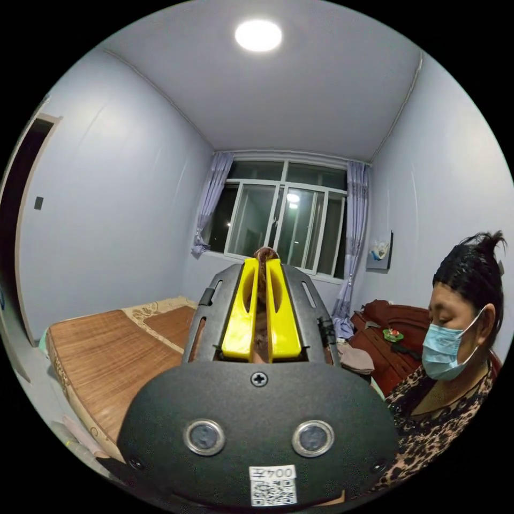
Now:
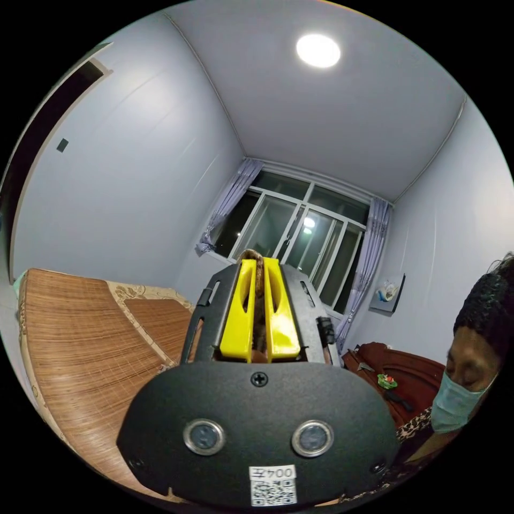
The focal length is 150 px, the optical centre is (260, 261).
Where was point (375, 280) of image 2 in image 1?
[366, 241]
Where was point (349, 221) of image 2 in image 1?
[330, 190]
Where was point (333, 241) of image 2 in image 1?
[319, 212]
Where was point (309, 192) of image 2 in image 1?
[285, 171]
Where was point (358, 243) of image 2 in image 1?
[344, 209]
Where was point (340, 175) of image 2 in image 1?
[311, 147]
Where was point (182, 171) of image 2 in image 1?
[158, 185]
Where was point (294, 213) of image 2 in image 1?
[275, 194]
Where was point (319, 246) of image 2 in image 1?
[307, 220]
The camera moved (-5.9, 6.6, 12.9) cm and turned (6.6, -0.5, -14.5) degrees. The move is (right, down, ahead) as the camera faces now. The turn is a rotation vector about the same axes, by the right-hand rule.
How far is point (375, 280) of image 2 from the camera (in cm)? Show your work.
In image 1: (366, 241)
Lens distortion: too large to triangulate
Depth by eye ≈ 211.8 cm
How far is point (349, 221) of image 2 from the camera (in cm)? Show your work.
In image 1: (330, 190)
Lens distortion: too large to triangulate
Depth by eye ≈ 249.7 cm
